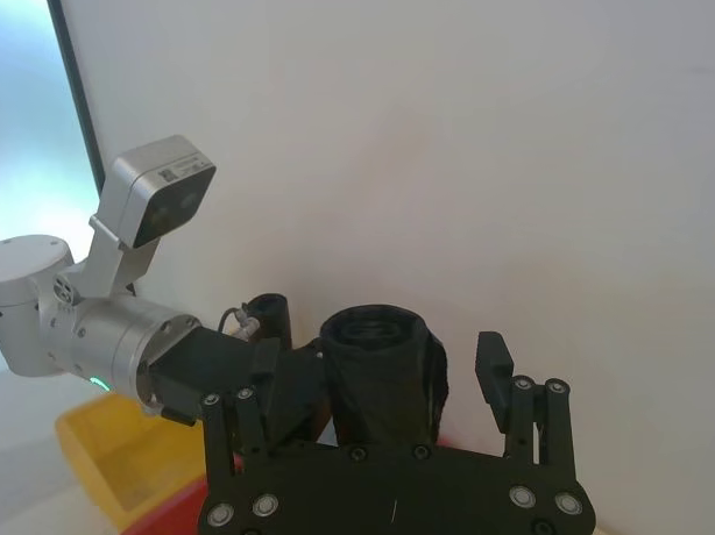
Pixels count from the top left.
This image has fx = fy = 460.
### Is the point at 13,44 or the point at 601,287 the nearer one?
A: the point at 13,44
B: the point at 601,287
B

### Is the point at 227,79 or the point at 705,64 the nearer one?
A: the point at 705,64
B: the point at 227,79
A

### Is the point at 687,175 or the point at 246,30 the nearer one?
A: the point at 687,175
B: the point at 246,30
A

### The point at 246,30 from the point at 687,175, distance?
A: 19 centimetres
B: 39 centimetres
B

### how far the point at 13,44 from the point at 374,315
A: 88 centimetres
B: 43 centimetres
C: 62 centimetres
A

